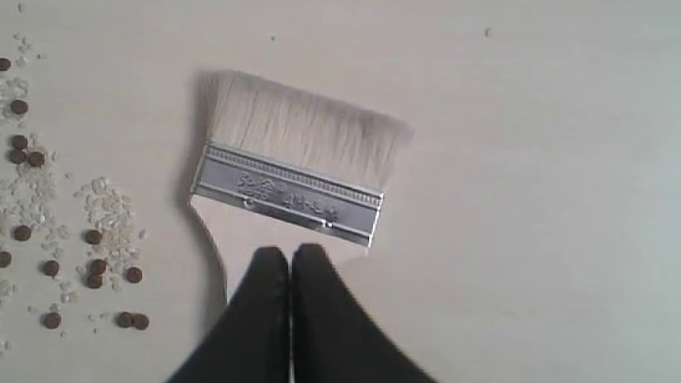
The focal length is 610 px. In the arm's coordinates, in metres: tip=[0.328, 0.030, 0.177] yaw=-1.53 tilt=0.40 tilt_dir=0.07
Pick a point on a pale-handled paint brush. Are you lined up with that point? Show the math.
Pale-handled paint brush: pixel (294, 170)
Where the gripper would land: (279, 206)
Error right in the image ≈ 0.007 m
Error up in the image ≈ 0.018 m
Image right, in the arm's axes = (cos(yaw), sin(yaw)) = (cos(-1.53), sin(-1.53)) = (0.041, -0.999)
Image up, in the arm's axes = (-sin(yaw), cos(yaw)) = (0.999, 0.041)
Move = error right * image right + error up * image up = 0.007 * (0.041, -0.999) + 0.018 * (0.999, 0.041) = (0.018, -0.006) m
New position = tip + move = (0.328, 0.030) + (0.018, -0.006) = (0.346, 0.024) m
Distance to move = sqrt(0.018^2 + (-0.006)^2) = 0.019 m
Lined up (within 0.02 m)? 0.019 < 0.02, so yes
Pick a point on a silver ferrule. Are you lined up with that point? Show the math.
Silver ferrule: pixel (233, 176)
Where the gripper would land: (279, 206)
Error right in the image ≈ -0.023 m
Error up in the image ≈ 0.014 m
Image right, in the arm's axes = (cos(yaw), sin(yaw)) = (cos(-1.53), sin(-1.53)) = (0.041, -0.999)
Image up, in the arm's axes = (-sin(yaw), cos(yaw)) = (0.999, 0.041)
Move = error right * image right + error up * image up = -0.023 * (0.041, -0.999) + 0.014 * (0.999, 0.041) = (0.013, 0.024) m
New position = tip + move = (0.328, 0.030) + (0.013, 0.024) = (0.341, 0.054) m
Distance to move = sqrt(0.013^2 + 0.024^2) = 0.027 m
Lined up (within 0.02 m)? 0.027 >= 0.02, so no
